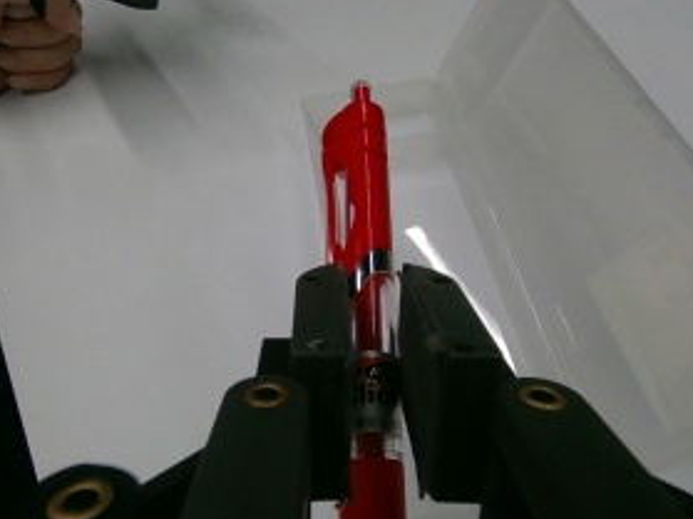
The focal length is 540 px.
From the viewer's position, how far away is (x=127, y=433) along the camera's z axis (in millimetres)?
200

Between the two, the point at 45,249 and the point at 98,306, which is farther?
the point at 45,249

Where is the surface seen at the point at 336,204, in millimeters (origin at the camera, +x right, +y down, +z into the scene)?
(-2, -11, 107)

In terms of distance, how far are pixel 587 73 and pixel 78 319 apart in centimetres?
22.7

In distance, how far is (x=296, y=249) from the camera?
25.0 cm

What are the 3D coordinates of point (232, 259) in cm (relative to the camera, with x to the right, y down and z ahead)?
(-5.3, 0.0, 24.9)

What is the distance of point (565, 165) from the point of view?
0.206 m

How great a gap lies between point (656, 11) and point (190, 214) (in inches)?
12.45

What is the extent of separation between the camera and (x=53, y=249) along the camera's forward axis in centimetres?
25.8

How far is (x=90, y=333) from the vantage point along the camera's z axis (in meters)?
0.227

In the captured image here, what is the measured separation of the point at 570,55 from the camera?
20.6 centimetres

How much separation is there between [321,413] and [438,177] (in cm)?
21.6

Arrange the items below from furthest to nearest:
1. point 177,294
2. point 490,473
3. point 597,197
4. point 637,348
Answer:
1. point 177,294
2. point 597,197
3. point 637,348
4. point 490,473

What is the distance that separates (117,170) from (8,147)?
0.078 meters

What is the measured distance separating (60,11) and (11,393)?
0.741 ft

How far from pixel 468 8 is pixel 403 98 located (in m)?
0.107

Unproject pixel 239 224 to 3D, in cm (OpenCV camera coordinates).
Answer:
(-5.2, -1.7, 26.1)

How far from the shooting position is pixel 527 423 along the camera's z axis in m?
0.063

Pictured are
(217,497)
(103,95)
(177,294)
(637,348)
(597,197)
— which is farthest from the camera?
(103,95)

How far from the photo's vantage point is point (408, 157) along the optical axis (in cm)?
28.3

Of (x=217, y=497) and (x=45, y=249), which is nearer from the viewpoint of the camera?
(x=217, y=497)

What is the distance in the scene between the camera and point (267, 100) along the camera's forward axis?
0.320 meters

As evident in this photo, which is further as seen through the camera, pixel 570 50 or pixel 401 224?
pixel 401 224
